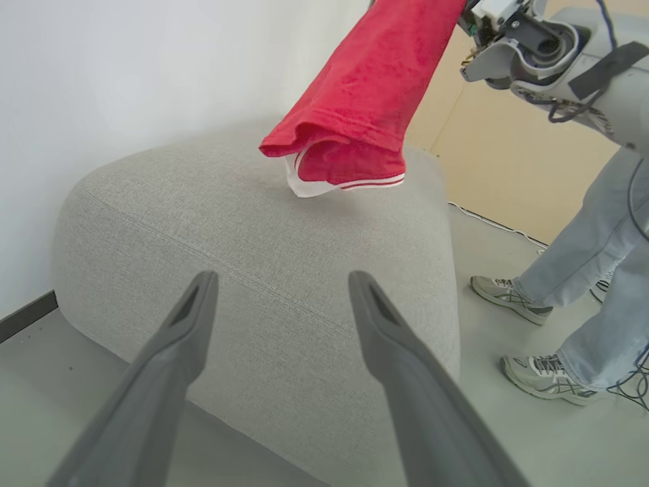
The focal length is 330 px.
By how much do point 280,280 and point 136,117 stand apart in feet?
1.453

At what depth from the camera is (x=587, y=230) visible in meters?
0.950

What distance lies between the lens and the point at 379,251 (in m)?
0.454

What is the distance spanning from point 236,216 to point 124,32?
1.141ft

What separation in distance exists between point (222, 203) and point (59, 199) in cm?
31.1

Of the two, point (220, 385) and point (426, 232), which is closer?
point (220, 385)

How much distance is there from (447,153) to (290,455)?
1758mm

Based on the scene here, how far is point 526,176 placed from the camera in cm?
179.0

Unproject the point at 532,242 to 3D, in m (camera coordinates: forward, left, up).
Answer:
(1.971, -1.167, 0.007)

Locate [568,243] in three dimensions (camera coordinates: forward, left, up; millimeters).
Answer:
(1002, -695, 2)

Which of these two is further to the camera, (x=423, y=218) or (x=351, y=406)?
(x=423, y=218)

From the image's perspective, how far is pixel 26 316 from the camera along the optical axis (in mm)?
531

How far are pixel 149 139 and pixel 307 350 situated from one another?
0.531 metres

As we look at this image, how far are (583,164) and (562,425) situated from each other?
1.348 m

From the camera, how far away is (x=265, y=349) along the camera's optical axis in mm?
366

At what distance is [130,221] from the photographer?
0.379m

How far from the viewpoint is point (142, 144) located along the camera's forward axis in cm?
60.9

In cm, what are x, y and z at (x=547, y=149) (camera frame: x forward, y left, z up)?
(170.2, -109.2, 46.5)

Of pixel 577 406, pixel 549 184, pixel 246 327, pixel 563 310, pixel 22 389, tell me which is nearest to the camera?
pixel 246 327

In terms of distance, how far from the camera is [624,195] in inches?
34.04

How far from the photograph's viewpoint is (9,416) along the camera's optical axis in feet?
1.390

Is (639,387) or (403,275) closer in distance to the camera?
(403,275)

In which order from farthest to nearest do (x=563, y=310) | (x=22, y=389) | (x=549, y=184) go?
(x=549, y=184) > (x=563, y=310) > (x=22, y=389)
